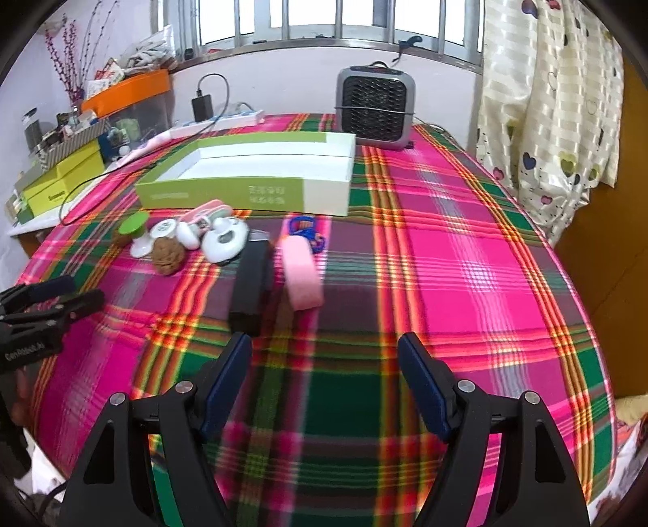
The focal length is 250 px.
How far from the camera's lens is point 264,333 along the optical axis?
13.8cm

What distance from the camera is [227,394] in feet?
0.260

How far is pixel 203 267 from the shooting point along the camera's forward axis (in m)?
0.173

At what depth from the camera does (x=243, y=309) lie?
0.121 meters

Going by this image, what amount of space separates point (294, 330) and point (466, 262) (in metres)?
0.144

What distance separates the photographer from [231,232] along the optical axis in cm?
17.0

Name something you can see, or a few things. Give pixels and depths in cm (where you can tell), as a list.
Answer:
- curtain [546, 101]
- black case [250, 279]: 13.3 cm
- pink case [301, 271]: 14.2 cm
- open green box [250, 170]
- grey fan heater [374, 107]: 29.5 cm

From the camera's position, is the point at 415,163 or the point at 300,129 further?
the point at 300,129

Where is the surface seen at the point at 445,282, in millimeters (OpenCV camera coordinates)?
(88, 7, 164)

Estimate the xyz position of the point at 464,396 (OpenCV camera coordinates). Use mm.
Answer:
(46, 40, 64)

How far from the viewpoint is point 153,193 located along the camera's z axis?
218mm

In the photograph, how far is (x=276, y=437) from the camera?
3.85 inches

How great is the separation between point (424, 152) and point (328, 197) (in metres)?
0.267

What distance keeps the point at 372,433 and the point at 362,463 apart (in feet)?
0.053

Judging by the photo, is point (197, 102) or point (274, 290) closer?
point (274, 290)

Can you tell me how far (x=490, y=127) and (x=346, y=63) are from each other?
432mm

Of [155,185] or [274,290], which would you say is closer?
[274,290]

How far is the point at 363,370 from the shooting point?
122 mm
